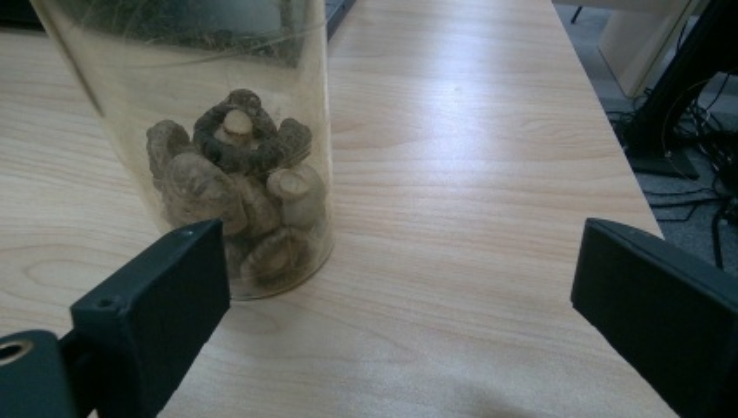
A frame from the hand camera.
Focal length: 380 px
Depth-wise, which is further back, the spot at x=174, y=101 or the spot at x=279, y=380? Reply in plain English. Of the two, the spot at x=174, y=101 and the spot at x=279, y=380, the farther is the spot at x=279, y=380.
What is the distance between the spot at x=702, y=77 and the spot at x=308, y=72, measured point to point? Reply in plain English. The real-world distance between the spot at x=702, y=77 and the spot at x=308, y=72 is approximately 147.3 centimeters.
How much greater is the camera distance to the spot at x=695, y=223 than to the spot at x=211, y=74? Reply in plain English. The offset in depth of the spot at x=695, y=223 relative to the spot at x=211, y=74 is 101.6 centimeters.
